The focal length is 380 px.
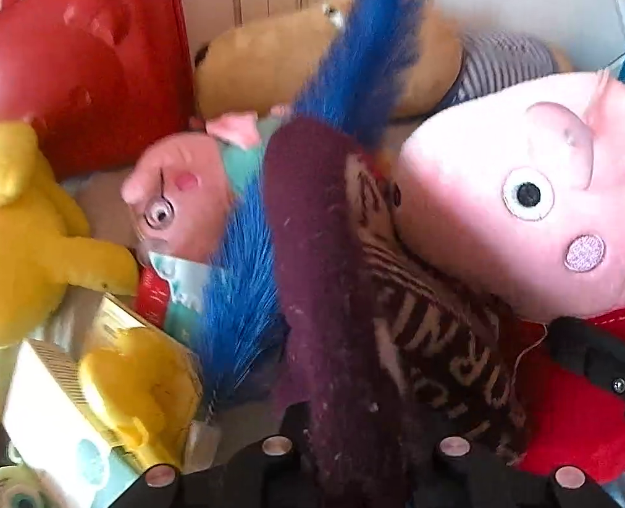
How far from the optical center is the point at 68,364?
7.91 inches

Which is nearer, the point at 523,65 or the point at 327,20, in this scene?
the point at 327,20

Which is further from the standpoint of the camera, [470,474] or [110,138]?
[110,138]

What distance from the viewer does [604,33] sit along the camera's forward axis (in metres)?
0.431

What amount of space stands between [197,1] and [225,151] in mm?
263

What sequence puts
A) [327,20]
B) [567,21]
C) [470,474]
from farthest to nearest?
[567,21] → [327,20] → [470,474]

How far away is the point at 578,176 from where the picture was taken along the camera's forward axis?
91mm

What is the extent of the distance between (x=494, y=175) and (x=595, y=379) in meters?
0.076

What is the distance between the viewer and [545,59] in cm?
36.4

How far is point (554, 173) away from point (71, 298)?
0.353 meters

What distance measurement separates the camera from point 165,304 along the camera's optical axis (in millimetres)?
232

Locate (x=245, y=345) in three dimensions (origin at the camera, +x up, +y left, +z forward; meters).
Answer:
(-0.045, 0.034, 0.186)

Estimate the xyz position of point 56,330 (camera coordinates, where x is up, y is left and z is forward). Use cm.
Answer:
(-6.1, 22.5, 27.0)

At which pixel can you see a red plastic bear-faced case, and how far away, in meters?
(73,51), 0.263 meters

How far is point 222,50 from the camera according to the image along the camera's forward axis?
1.087 feet

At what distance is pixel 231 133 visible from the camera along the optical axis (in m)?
0.290

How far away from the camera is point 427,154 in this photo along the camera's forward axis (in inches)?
4.63

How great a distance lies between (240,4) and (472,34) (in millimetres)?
283

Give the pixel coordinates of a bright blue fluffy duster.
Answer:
(364, 51)

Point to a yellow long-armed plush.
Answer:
(9, 230)
